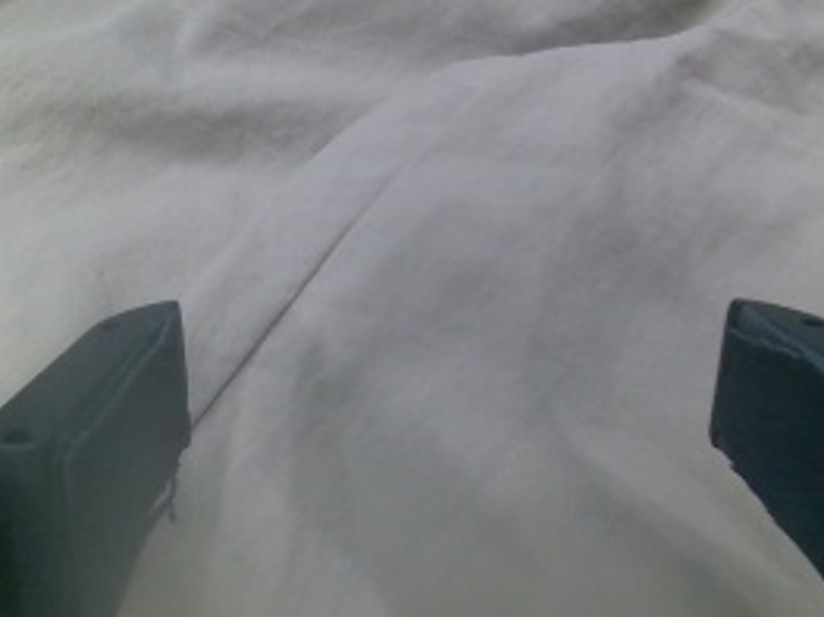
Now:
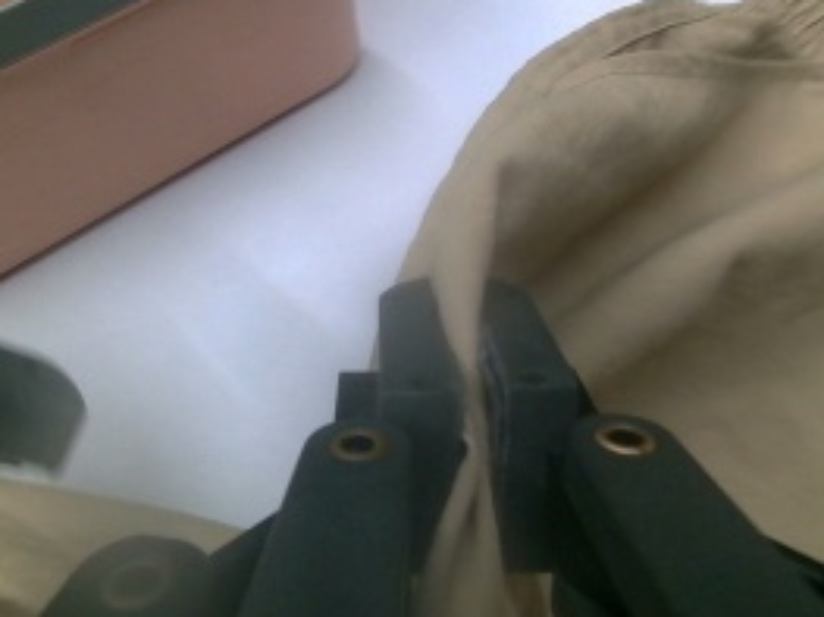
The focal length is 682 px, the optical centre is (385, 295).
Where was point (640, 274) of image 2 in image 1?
out of view
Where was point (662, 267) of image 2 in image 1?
out of view
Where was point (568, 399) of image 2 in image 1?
on the gripper
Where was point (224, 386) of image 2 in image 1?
out of view
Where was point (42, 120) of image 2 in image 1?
out of view
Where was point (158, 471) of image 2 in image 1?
out of view
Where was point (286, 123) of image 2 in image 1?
out of view
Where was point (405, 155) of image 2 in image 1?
out of view
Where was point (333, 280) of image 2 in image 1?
out of view
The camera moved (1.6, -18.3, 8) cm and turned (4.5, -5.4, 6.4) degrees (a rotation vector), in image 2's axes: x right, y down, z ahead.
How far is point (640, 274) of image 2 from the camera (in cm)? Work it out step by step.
Match in image 1: out of view, so can't triangulate
Estimated depth ~ 18.0 cm
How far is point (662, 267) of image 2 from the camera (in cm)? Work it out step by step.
Match in image 1: out of view, so can't triangulate
Estimated depth ~ 17.8 cm
